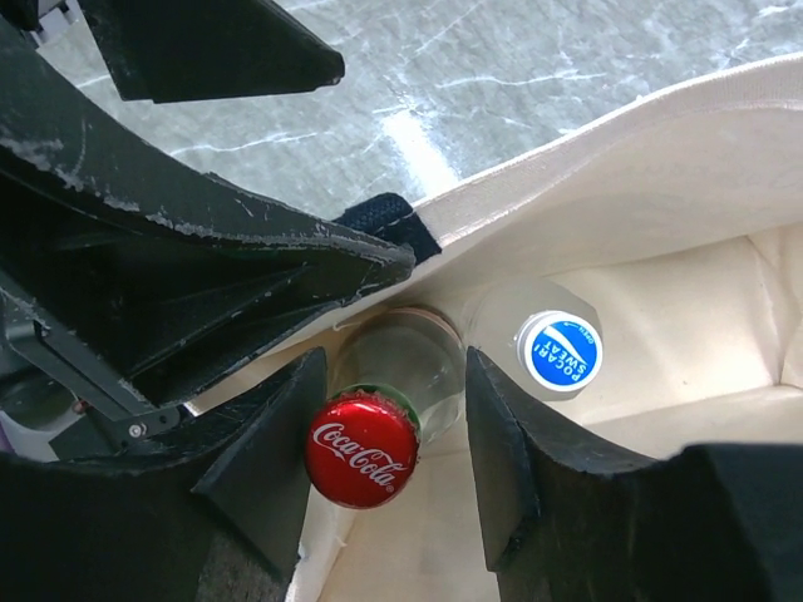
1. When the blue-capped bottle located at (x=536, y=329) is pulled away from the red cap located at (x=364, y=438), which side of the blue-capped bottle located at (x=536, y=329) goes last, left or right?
Left
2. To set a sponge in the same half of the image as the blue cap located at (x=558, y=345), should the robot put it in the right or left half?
Right
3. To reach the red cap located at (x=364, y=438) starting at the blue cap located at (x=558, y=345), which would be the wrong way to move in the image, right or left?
Right
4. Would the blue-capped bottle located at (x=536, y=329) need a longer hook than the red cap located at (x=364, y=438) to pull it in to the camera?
Yes
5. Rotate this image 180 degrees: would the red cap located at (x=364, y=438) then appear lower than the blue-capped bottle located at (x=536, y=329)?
No
